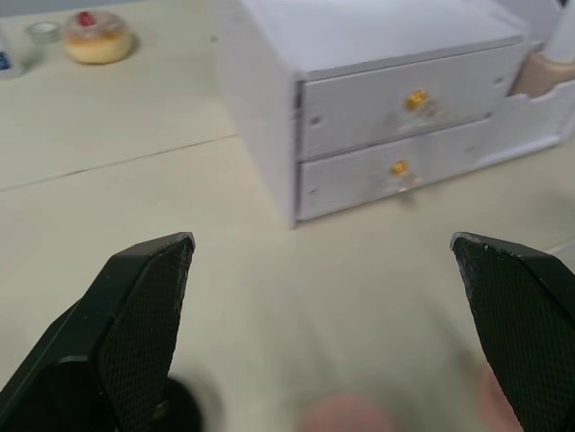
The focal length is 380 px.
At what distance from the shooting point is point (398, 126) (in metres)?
0.247

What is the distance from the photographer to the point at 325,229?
0.284 meters

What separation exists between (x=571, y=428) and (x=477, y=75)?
233mm

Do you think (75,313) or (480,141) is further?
(480,141)

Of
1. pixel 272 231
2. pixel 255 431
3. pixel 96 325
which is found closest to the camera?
pixel 96 325

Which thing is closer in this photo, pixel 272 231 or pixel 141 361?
pixel 141 361

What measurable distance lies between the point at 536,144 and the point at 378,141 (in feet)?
0.616

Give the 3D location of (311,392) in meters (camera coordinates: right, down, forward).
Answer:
(0.013, 0.095, 0.205)

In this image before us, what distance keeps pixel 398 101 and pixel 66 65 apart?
1.373 feet

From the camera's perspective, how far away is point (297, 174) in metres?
0.244

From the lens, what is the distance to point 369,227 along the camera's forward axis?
285 millimetres

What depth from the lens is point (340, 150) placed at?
0.243m

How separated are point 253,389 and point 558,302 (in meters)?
0.175

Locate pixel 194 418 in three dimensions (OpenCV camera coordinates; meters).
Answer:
(-0.046, 0.099, 0.185)

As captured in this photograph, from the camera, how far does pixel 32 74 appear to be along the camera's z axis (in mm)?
443

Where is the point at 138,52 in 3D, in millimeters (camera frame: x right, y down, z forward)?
(-187, -205, 474)

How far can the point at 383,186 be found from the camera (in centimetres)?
28.4

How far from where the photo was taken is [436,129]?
0.263m

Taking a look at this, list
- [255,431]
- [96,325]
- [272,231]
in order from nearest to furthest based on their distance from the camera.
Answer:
[96,325]
[255,431]
[272,231]

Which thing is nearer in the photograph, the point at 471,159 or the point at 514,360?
the point at 514,360

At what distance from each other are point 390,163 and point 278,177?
8.0 centimetres

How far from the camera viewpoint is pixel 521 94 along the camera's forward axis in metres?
0.315

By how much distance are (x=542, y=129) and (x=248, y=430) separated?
1.098 ft
